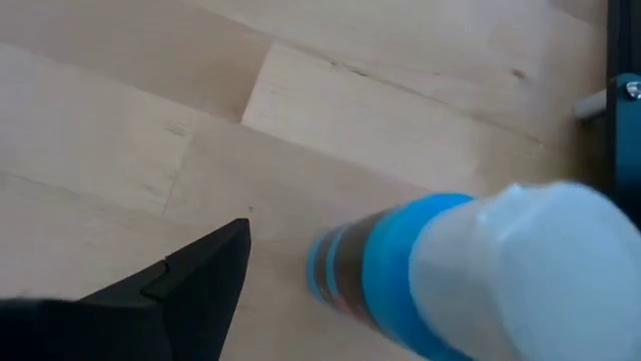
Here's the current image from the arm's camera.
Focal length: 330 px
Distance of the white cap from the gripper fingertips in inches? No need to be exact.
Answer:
3 in.
